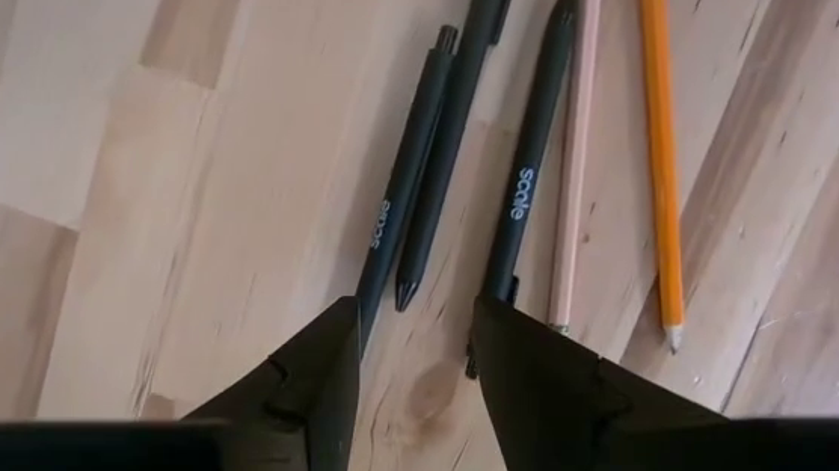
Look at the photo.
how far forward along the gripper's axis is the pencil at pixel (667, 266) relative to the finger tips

7.2 centimetres along the approach axis.

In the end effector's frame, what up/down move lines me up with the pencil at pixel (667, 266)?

Move the gripper 2.1 centimetres down.

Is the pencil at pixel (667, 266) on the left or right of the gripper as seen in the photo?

Easy: right.

